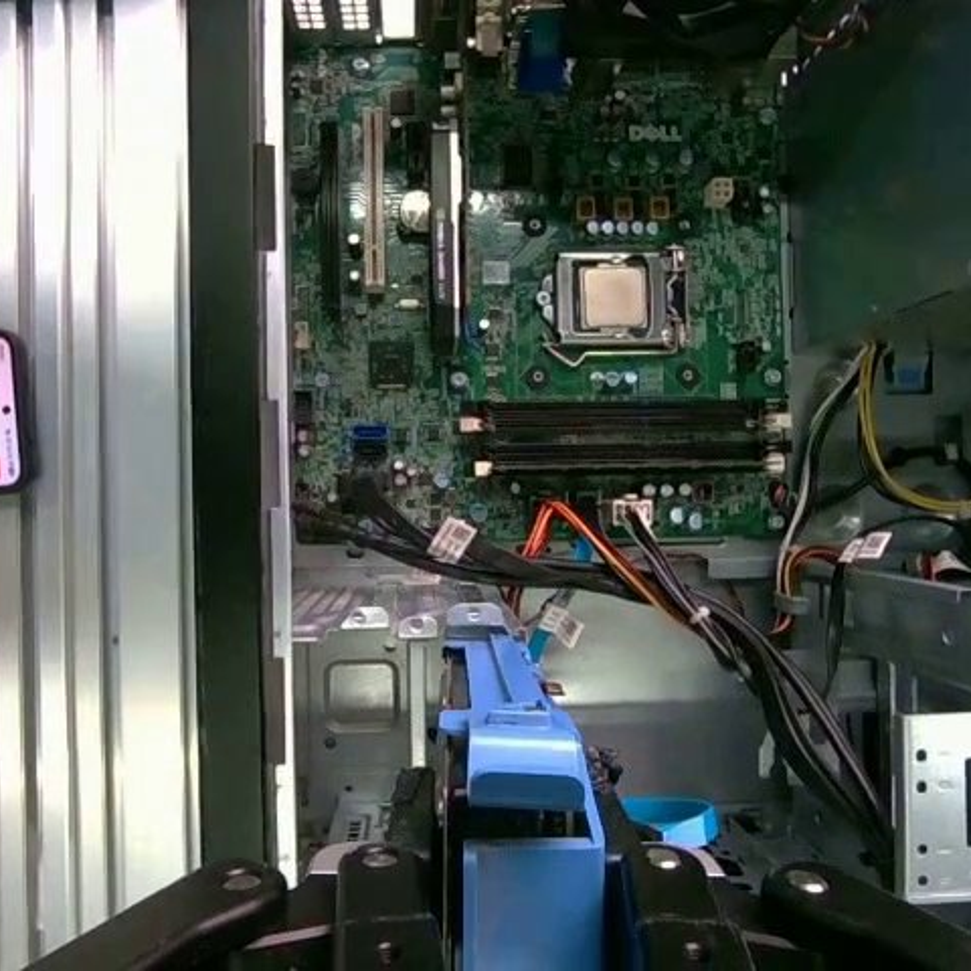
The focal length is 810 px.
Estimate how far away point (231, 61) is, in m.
0.232
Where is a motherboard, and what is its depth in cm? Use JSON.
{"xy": [539, 288], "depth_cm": 39.4}
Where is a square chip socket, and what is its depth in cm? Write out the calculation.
Location: (613, 298)
Endpoints: (555, 299), (680, 299)
Apparent span = 680 - 555 = 125 px
Physical span ≈ 6.2 cm
Depth = focal length × physical span / apparent span = 810 × 6.2 / 125 = 40.2 cm
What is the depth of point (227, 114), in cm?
23.2
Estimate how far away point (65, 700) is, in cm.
40.0
